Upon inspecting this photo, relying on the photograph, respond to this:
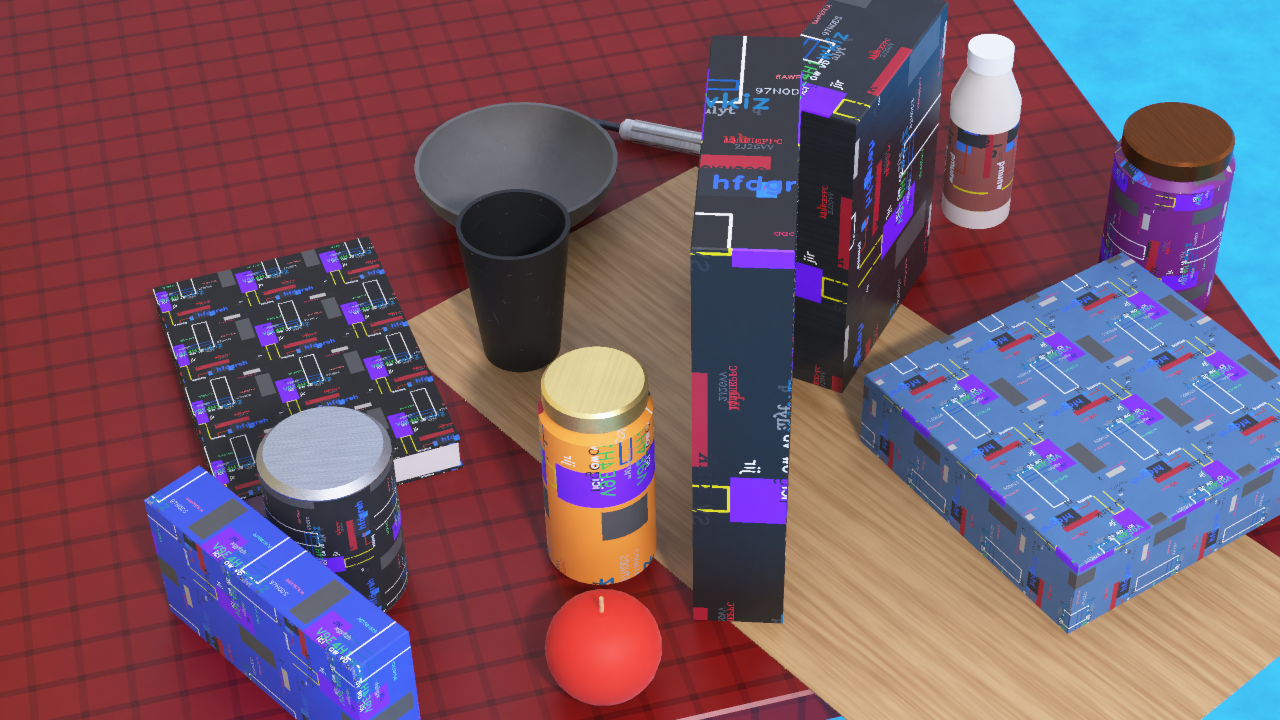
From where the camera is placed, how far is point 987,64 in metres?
1.43

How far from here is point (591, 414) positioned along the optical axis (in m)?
1.18

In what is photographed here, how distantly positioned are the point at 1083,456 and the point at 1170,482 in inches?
2.00

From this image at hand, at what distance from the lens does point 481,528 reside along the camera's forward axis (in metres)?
1.31

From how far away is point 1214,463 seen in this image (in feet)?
4.12

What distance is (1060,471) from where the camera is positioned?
4.118ft

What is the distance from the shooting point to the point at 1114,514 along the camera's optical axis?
4.031 ft

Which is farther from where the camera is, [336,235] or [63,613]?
[336,235]

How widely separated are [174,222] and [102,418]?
20.0 cm

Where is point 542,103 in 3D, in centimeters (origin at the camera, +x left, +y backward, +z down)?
(6.9, -156.5, -18.2)

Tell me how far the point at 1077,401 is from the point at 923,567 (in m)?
0.14

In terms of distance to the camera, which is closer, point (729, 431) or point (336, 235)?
point (729, 431)

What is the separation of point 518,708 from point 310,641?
13.6cm

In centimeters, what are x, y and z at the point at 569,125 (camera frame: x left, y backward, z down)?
(5.0, -156.1, -16.6)

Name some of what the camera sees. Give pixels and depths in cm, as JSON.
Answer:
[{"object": "book", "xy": [302, 359], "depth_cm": 139.2}, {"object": "box", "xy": [277, 608], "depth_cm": 114.3}]

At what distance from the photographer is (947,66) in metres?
1.66

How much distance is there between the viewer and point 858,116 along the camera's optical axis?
125.7 centimetres

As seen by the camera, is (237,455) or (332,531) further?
(237,455)
